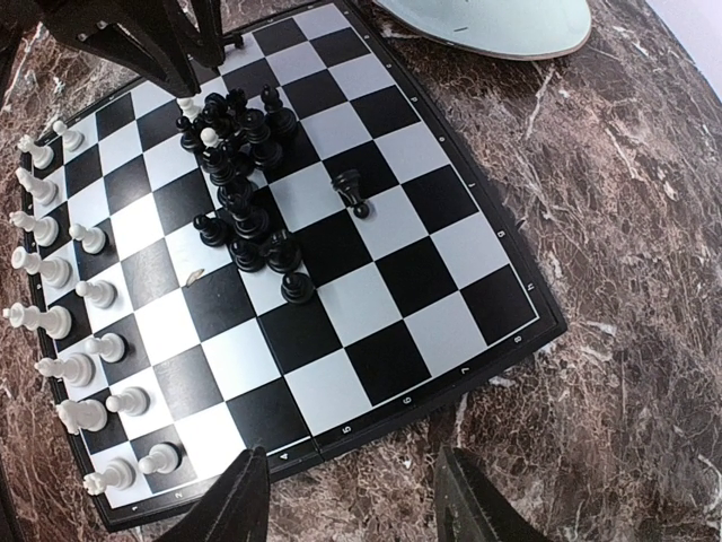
Depth-wise, which is further back, pixel [430, 90] or pixel [617, 328]? Format: JSON
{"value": "pixel [430, 90]"}

dist pixel [109, 343] to pixel [583, 168], in metres? Format: JSON
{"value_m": 0.304}

Which of these two is further from the camera: pixel [109, 343], pixel [370, 98]? Format: JSON
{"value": "pixel [370, 98]"}

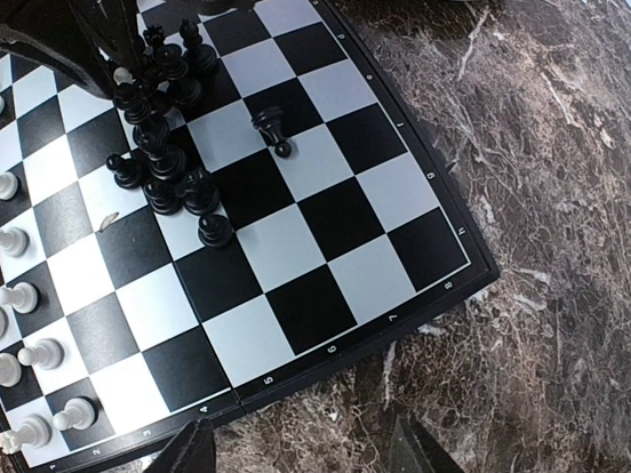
dist pixel [21, 290] to pixel [362, 161], in metres? Format: JSON
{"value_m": 0.183}

Which of these two is further from the camera: pixel [576, 203], pixel [65, 397]? Format: JSON
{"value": "pixel [576, 203]"}

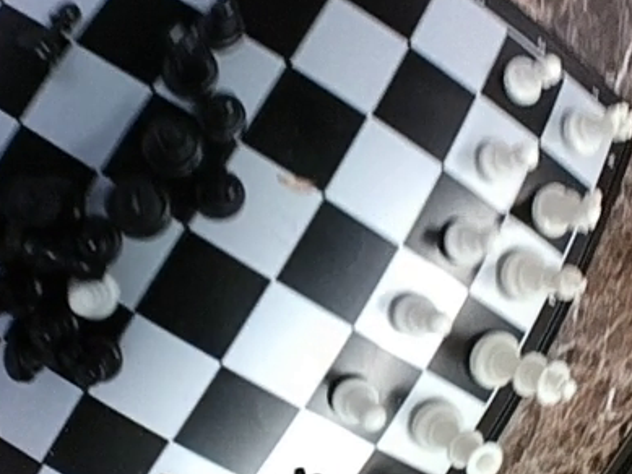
dist pixel [364, 31] to pixel [132, 120], in metres? Format: JSON
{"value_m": 0.084}

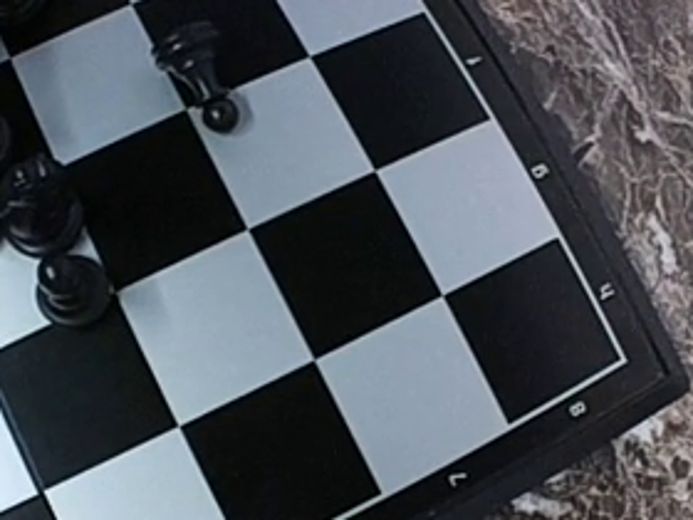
dist pixel [137, 489] to pixel [657, 102], in metres? Format: JSON
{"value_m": 0.169}

